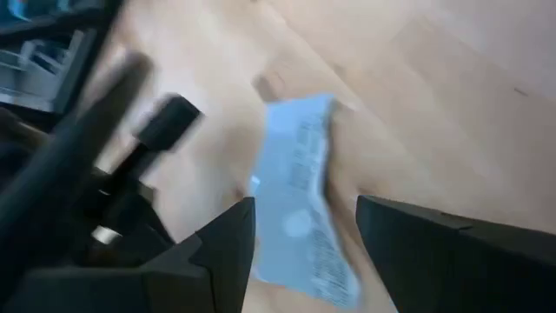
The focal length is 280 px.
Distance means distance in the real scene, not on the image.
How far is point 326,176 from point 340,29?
8.1 cm

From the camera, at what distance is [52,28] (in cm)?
39.3

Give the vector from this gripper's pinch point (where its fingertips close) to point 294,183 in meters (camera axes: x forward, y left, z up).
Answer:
(0.047, 0.002, 0.005)

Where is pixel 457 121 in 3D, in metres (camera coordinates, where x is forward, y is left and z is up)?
(0.111, -0.071, 0.015)

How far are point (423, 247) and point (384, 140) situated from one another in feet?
0.231

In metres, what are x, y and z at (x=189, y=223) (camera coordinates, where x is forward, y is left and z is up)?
(0.218, 0.069, -0.050)

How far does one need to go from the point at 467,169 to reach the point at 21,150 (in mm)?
194

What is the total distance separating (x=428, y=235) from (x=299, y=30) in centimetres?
14.6

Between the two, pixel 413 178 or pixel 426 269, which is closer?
pixel 426 269

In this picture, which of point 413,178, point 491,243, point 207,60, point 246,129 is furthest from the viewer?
point 207,60

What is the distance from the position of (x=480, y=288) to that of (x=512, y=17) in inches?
4.31

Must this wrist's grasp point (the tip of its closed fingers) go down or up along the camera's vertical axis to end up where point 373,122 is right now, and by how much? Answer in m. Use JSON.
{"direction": "up", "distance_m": 0.036}

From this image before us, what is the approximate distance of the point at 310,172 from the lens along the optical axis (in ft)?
0.489

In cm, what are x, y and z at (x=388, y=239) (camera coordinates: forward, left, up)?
(7.9, -3.1, -2.3)

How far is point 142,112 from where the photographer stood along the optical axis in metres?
0.308

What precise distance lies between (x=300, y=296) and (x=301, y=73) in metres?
0.123

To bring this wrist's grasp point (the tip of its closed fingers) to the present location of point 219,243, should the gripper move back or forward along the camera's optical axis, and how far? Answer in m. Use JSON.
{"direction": "back", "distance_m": 0.038}

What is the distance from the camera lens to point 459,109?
11.1cm

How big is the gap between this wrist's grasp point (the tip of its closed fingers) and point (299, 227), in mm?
44

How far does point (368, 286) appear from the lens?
0.123 m

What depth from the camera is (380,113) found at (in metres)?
0.132

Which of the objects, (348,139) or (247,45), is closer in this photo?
(348,139)

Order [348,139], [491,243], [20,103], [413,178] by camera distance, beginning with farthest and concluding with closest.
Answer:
[20,103], [348,139], [413,178], [491,243]

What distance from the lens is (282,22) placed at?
185 mm

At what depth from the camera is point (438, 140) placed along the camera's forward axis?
115mm

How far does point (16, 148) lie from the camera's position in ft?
0.427
